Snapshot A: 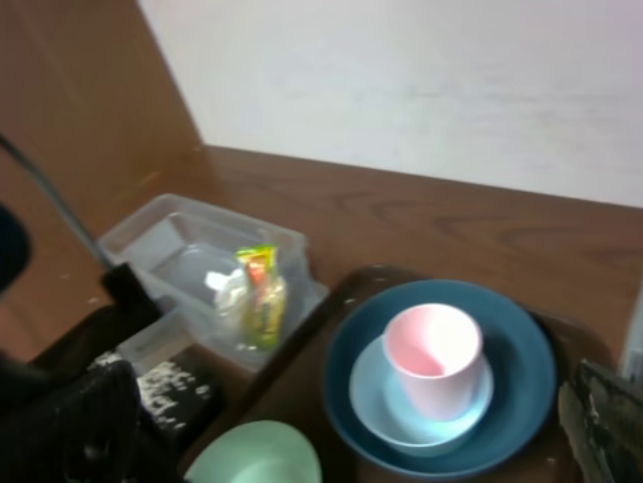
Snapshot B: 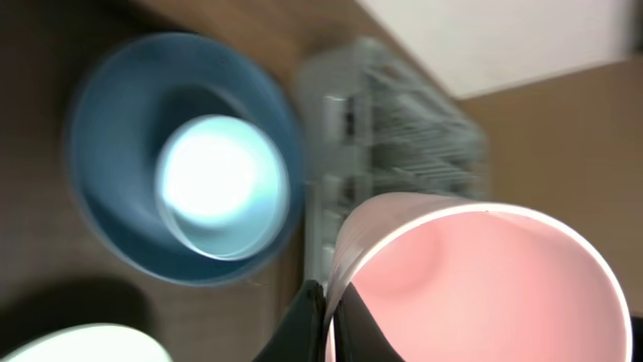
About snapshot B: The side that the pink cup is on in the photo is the right.
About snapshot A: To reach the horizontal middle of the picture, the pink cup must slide left.
